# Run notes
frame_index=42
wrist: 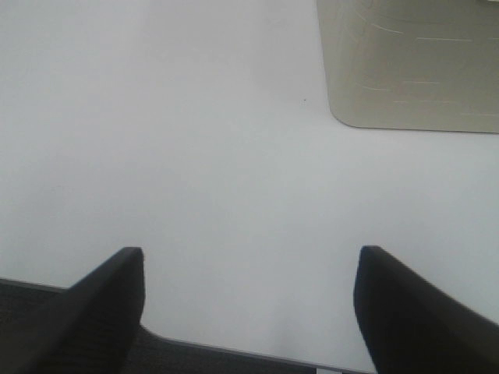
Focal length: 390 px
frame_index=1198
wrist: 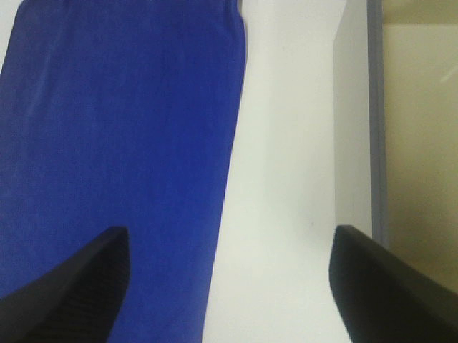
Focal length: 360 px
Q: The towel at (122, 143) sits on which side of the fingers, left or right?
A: Left.
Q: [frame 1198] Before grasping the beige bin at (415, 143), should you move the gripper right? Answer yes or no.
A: Yes.
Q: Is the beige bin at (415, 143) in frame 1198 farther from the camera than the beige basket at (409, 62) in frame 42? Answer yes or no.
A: Yes.
